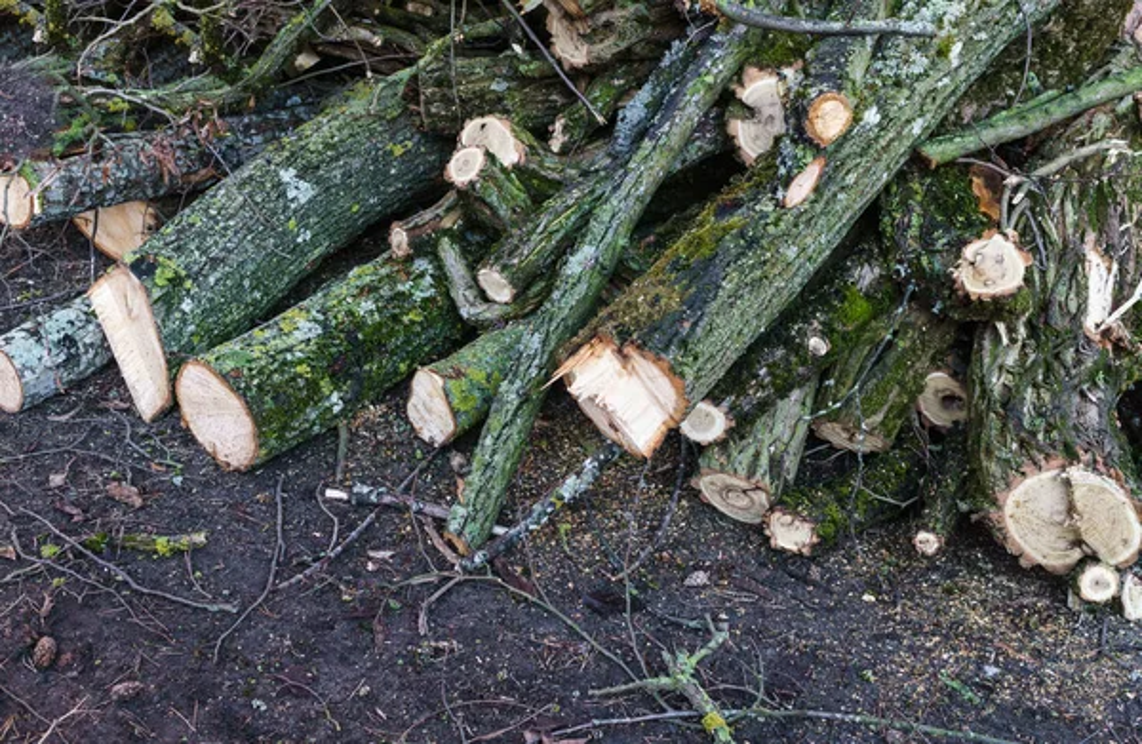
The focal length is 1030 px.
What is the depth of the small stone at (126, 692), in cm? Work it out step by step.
Endpoints: (109, 695), (144, 685)
Actual size ~ 10.8 cm
Size in pixels = sqrt((144 - 109)**2 + (695 - 685)**2) = 36 px
Depth = focal length * actual size / size in pixels = 1030 * 10.8 / 36 = 309.0 cm
